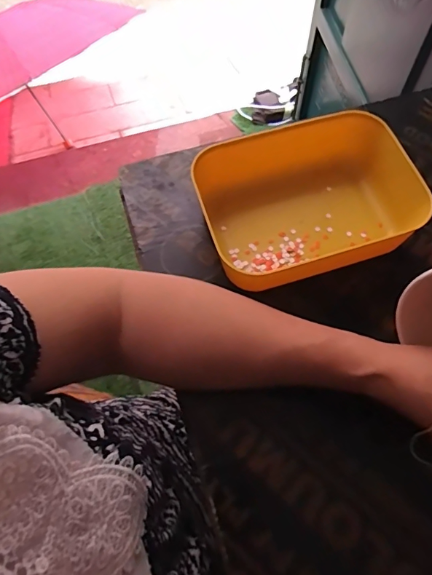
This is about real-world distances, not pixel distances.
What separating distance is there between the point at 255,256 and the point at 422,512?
0.242 m

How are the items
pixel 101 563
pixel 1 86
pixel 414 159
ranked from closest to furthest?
pixel 101 563
pixel 414 159
pixel 1 86

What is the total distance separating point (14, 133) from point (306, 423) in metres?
1.940

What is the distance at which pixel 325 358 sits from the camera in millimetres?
302

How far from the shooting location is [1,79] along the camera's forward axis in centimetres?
127.6

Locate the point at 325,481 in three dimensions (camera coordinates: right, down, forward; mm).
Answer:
(83, 147, 323)

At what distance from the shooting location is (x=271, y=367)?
12.57 inches

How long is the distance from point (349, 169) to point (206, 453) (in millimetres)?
310

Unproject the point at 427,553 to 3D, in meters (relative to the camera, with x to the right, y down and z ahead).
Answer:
(0.149, 0.187, 0.300)

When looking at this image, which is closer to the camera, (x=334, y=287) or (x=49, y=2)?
(x=334, y=287)

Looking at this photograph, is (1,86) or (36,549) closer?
(36,549)

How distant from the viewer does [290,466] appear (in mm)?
328

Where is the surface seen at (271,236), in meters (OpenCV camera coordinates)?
(0.054, -0.050, 0.411)

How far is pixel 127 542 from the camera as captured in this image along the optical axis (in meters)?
0.251

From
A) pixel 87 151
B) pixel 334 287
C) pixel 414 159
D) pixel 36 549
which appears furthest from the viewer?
pixel 87 151

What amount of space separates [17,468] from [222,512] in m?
0.168

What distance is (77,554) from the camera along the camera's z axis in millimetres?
225

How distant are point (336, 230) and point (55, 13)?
1.419 metres

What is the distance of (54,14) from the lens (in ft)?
4.487

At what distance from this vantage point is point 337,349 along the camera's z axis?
0.301 m

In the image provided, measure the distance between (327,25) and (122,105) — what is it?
104.9 centimetres

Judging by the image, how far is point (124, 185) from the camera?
0.444 meters
